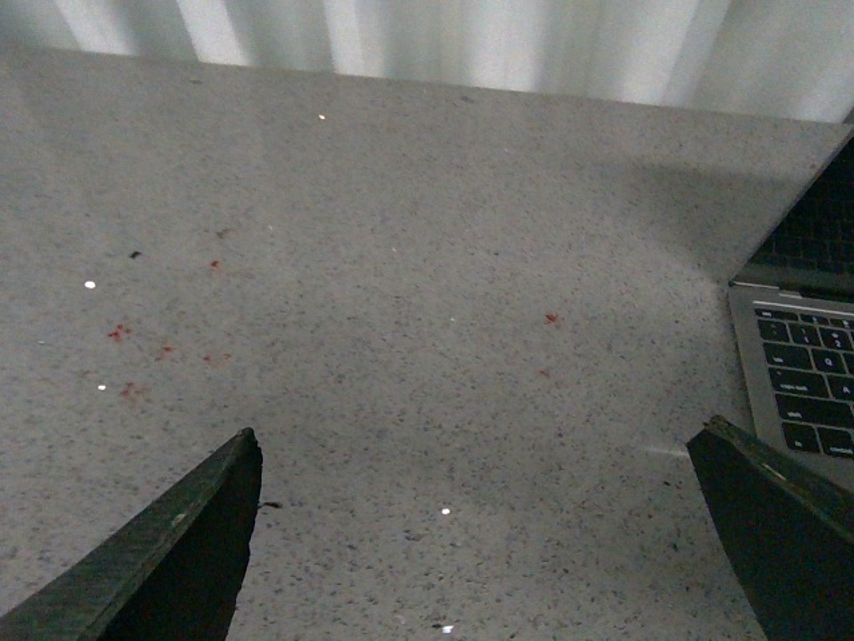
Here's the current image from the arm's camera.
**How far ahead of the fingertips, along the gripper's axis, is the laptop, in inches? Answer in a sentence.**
The approach depth from the fingertips to the laptop is about 10.0 inches.

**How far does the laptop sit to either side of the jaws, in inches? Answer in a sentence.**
With respect to the gripper tips, the lateral displacement of the laptop is 9.7 inches right.

